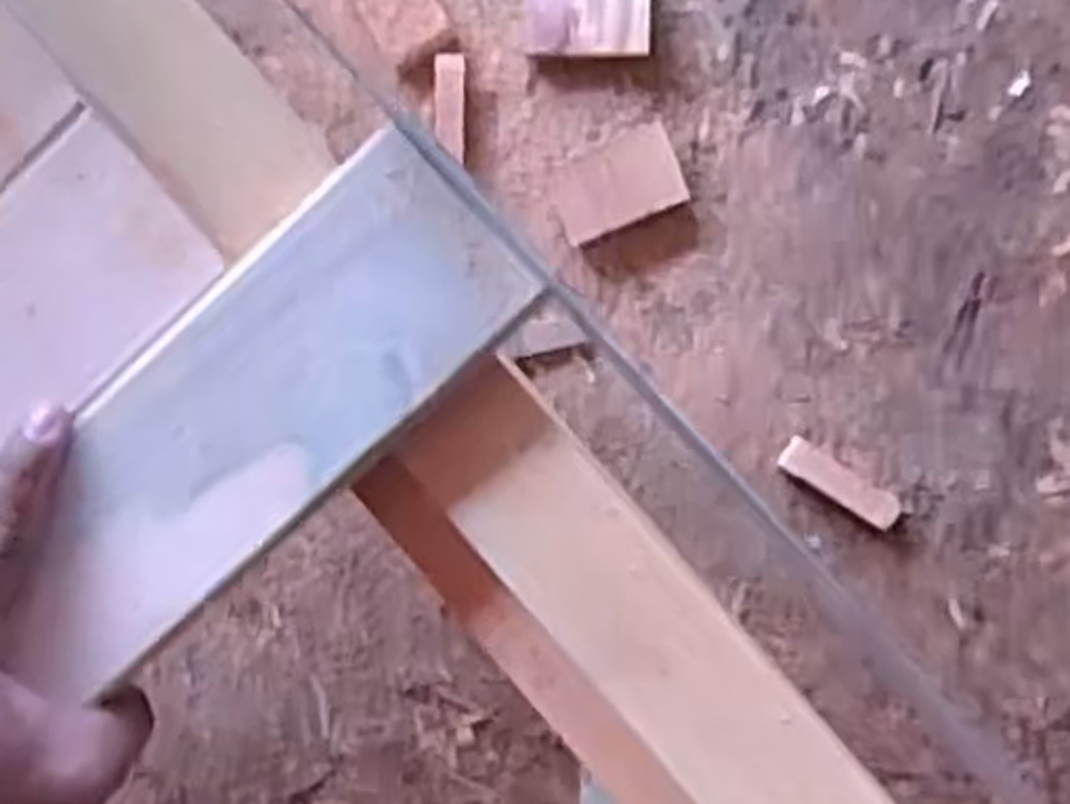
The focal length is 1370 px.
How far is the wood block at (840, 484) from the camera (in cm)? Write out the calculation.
Opposite edges: (783, 448), (900, 521)
Actual size ≈ 8.2 cm
Size in pixels = √((900 - 783)² + (521 - 448)²) = 138 px
Depth = focal length × actual size / size in pixels = 1370 × 8.2 / 138 = 81.4 cm
